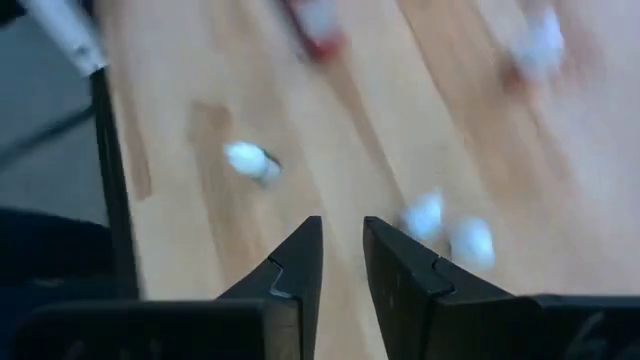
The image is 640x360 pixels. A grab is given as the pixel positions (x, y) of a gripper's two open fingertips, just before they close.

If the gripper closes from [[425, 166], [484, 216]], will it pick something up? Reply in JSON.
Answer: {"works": false, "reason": "misses"}

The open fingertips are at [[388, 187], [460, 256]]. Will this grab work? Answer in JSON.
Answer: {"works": true}

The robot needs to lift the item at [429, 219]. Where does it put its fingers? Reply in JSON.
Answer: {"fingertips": [[394, 201], [452, 239]]}

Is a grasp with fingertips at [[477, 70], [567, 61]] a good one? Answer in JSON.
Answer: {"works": true}

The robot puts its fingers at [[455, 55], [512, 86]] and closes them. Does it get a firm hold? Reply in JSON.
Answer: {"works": false, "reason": "finger_hits_object"}

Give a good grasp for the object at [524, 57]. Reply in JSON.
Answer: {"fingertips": [[492, 59], [556, 87]]}

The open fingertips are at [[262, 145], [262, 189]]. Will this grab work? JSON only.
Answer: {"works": true}

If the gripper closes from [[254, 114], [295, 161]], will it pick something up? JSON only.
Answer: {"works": false, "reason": "slips"}

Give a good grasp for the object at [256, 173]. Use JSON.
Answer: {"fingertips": [[245, 193], [276, 141]]}

